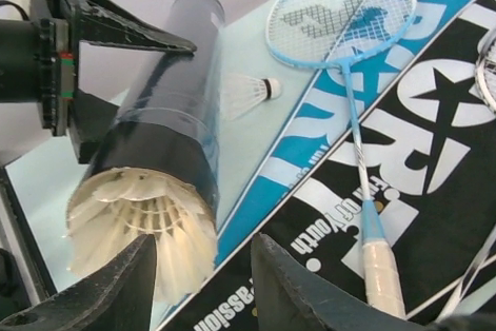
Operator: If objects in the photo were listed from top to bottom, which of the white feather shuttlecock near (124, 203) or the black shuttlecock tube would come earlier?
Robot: The black shuttlecock tube.
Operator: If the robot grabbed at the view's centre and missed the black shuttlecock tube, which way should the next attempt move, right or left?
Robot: Left.
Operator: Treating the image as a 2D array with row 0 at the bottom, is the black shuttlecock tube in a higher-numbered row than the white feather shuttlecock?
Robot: Yes.
